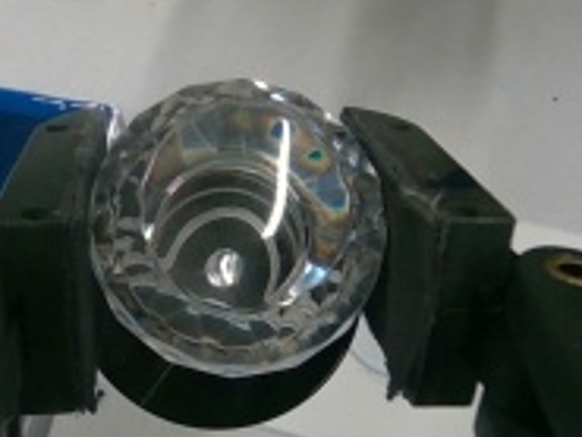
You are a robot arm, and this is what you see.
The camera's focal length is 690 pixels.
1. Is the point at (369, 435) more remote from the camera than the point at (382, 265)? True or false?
true
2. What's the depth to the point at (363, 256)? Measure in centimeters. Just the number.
9.8
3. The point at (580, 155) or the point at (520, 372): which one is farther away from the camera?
point at (580, 155)
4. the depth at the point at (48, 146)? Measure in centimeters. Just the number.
9.9
